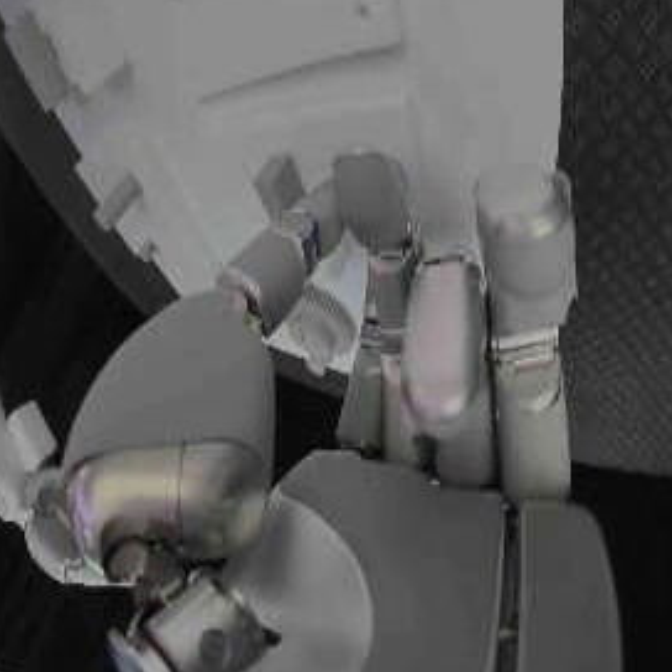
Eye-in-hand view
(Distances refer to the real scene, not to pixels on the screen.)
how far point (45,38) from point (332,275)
roughly 23 centimetres
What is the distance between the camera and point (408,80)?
roughly 10 centimetres
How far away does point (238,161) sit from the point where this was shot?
roughly 15 centimetres
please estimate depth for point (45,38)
roughly 13 centimetres
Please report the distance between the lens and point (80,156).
roughly 26 centimetres
